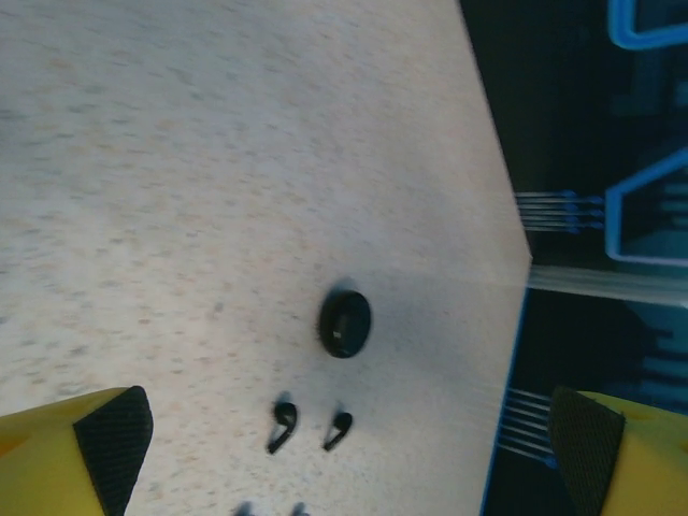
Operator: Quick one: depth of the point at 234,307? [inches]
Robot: 9.1 inches
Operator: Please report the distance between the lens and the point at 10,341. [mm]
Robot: 147 millimetres
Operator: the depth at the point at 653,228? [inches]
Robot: 26.8 inches
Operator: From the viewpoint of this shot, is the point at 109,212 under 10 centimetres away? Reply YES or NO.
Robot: NO
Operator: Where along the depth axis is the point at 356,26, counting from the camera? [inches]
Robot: 11.9 inches
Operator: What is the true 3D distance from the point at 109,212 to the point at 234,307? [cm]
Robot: 8.4 centimetres
